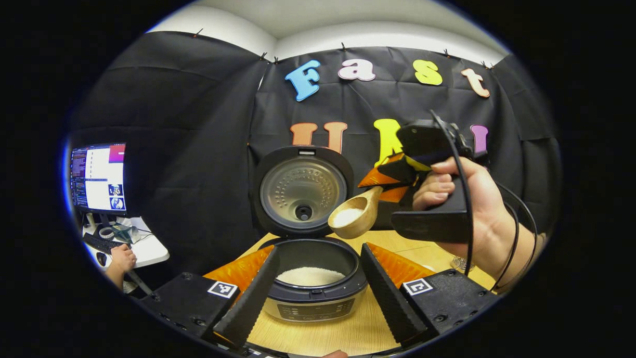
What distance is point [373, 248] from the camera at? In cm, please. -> 12.6
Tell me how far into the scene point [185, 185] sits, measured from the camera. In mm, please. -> 611
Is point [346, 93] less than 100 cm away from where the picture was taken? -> yes
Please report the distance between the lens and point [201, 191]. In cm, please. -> 68.1
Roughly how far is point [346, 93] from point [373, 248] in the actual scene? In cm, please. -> 89.9
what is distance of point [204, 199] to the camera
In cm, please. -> 69.1
